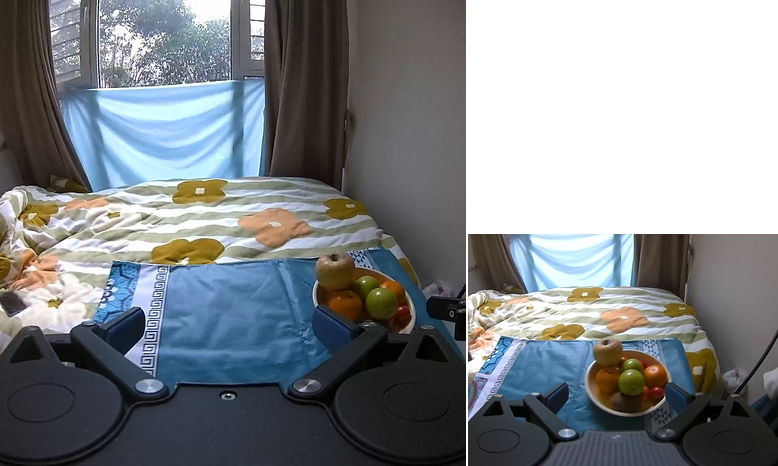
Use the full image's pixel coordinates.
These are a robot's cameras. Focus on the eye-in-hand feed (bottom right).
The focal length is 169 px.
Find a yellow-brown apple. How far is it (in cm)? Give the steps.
Position in the image: (607, 351)
Edges: (593, 356), (623, 350)
Span in the image = √((623 − 593)² + (356 − 350)²) = 31 px
Physical span ≈ 7.0 cm
Depth = focal length × physical span / span in the image = 169 × 7.0 / 31 = 38.2 cm
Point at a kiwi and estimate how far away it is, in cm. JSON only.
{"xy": [625, 402], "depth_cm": 32.9}
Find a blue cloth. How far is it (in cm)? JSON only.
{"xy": [550, 364], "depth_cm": 47.2}
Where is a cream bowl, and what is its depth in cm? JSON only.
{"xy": [668, 374], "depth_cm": 39.3}
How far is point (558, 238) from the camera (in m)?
1.388
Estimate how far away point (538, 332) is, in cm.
94.7
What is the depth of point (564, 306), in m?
1.196
